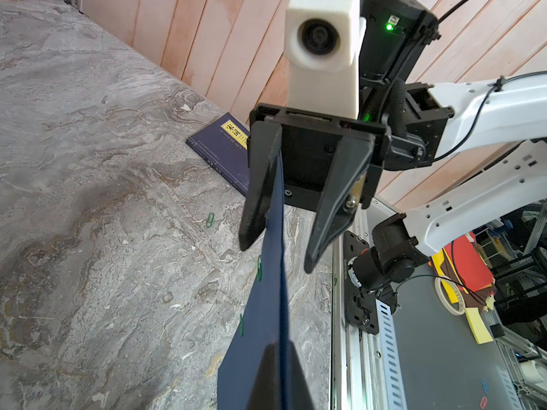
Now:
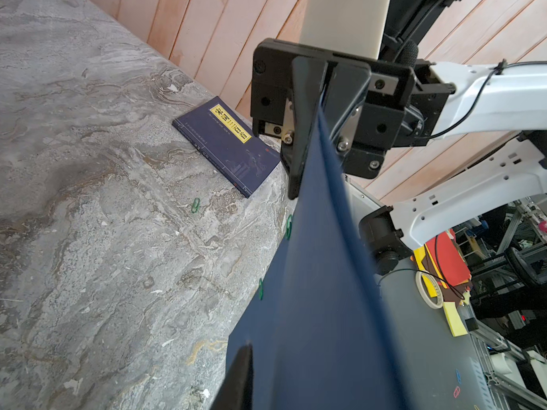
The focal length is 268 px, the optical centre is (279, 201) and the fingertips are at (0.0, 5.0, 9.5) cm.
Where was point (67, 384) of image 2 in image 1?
[95, 397]
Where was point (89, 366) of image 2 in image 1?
[114, 380]
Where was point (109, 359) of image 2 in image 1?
[133, 372]
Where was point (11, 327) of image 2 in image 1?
[44, 344]
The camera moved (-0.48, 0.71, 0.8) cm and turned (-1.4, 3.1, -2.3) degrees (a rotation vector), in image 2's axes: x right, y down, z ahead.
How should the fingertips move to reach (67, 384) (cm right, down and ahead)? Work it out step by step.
Same point in image 1: (95, 397)
Lens distortion: small
Without the rotation = (95, 397) rotated by (1.4, -3.1, 2.3) degrees = (68, 387)
Parallax in y = 387 − 384 = 3 px, too small to triangulate
Depth by eye ≈ 23.0 cm
Right of the camera ≈ -18.2 cm
Down from the camera ≈ 14.7 cm
Offset = (right, down, depth) − fingertips = (-18.2, 14.7, 23.0) − (0.0, 5.0, 9.5) = (-18.2, 9.7, 13.5) cm
Is that point where the fingertips would close? no
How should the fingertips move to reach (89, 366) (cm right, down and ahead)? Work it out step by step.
Same point in image 1: (114, 380)
Lens distortion: small
Without the rotation = (114, 380) rotated by (1.4, -3.1, 2.3) degrees = (89, 370)
Parallax in y = 370 − 366 = 4 px, too small to triangulate
Depth by eye ≈ 24.4 cm
Right of the camera ≈ -17.3 cm
Down from the camera ≈ 14.1 cm
Offset = (right, down, depth) − fingertips = (-17.3, 14.1, 24.4) − (0.0, 5.0, 9.5) = (-17.3, 9.1, 14.9) cm
Is that point where the fingertips would close? no
